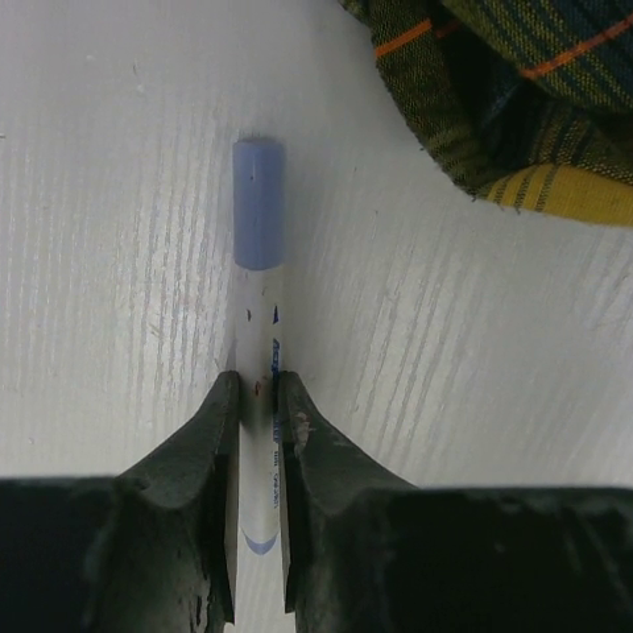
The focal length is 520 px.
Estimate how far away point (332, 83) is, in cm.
12.1
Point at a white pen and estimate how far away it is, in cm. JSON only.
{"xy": [257, 158], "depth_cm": 12.3}
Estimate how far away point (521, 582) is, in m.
0.031
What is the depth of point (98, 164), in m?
0.131
